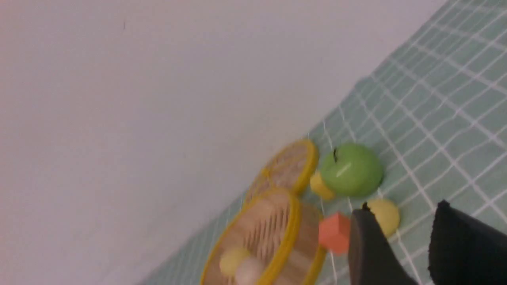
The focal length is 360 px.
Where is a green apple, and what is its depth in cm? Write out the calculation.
Pixel: (351, 168)
Edges: (335, 149), (368, 194)
Size in pixels = √((368 − 335)² + (194 − 149)²) = 56 px
Actual size ≈ 7.6 cm
Depth = focal length × actual size / size in pixels = 360 × 7.6 / 56 = 48.9 cm
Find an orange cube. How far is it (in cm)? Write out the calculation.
Pixel: (335, 225)
Edges: (332, 252), (335, 213)
Size in pixels = √((335 − 332)² + (252 − 213)²) = 39 px
Actual size ≈ 5.2 cm
Depth = focal length × actual size / size in pixels = 360 × 5.2 / 39 = 48.0 cm
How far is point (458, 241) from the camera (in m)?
0.10
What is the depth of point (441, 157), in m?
0.42
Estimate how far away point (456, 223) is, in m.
0.11
